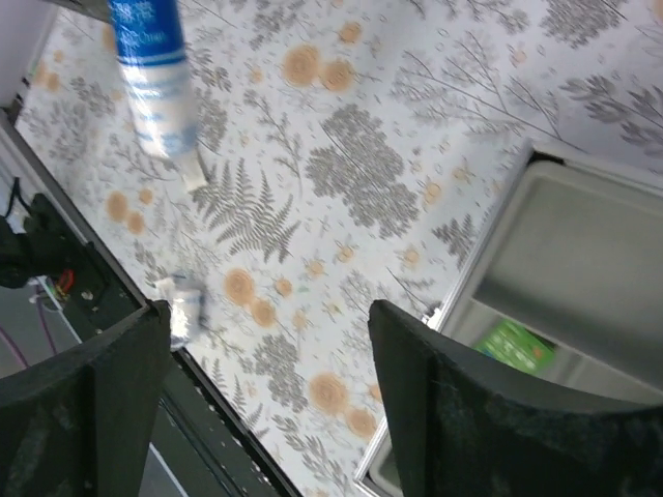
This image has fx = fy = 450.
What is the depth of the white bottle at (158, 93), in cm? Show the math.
Actual span: about 2.7 cm
Opposite edges: (128, 100), (191, 87)
Span in pixels = sqrt((191 - 128)^2 + (100 - 87)^2) = 64 px
Distance from the camera = focal length * actual span / span in pixels = 450 * 2.7 / 64 = 19.0 cm
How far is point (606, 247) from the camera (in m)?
0.257
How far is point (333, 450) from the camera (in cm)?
45.3
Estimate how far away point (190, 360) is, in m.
0.558
